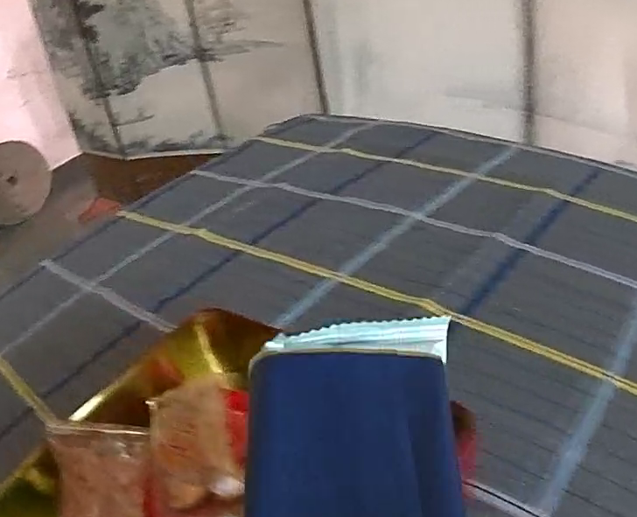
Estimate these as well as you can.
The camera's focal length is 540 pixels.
| the spot at pixel (x=374, y=51)/the spot at pixel (x=116, y=503) closer to camera | The spot at pixel (x=116, y=503). |
| extra camera distance the spot at pixel (x=66, y=62) compared to the spot at pixel (x=59, y=415) | 158.8 centimeters. |
| depth to the spot at pixel (x=451, y=76) | 110.8 centimeters. |
| larger camera distance the spot at pixel (x=3, y=40) or the spot at pixel (x=424, y=8) | The spot at pixel (x=3, y=40). |
